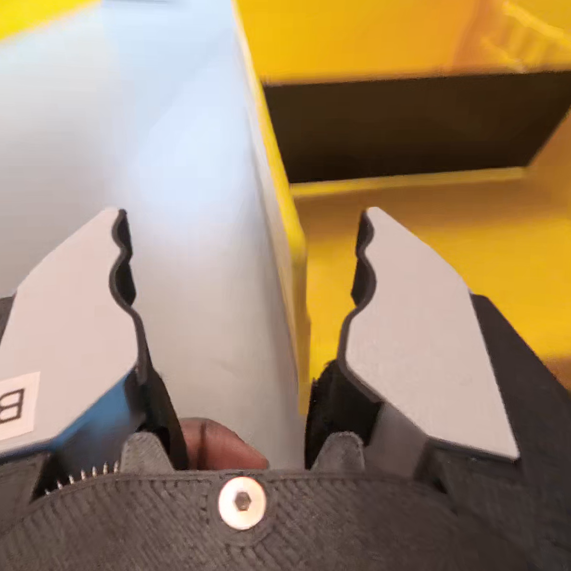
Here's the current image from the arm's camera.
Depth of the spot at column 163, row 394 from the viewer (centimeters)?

The camera is 17.4 cm from the spot at column 163, row 394.

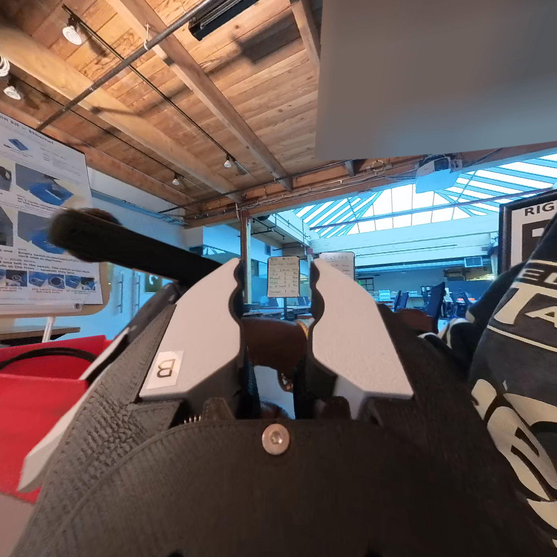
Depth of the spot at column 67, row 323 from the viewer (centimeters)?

The camera is 386.9 cm from the spot at column 67, row 323.

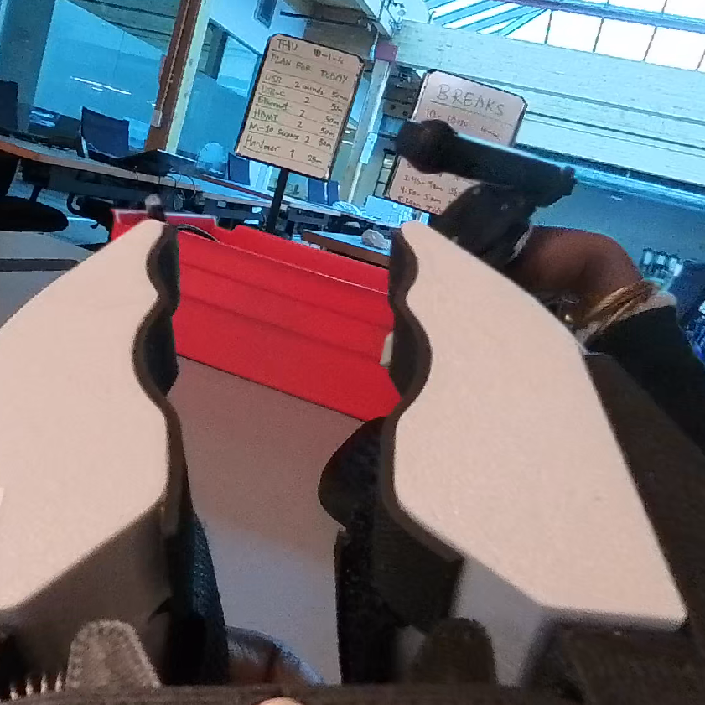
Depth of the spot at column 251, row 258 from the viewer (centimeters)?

The camera is 52.1 cm from the spot at column 251, row 258.

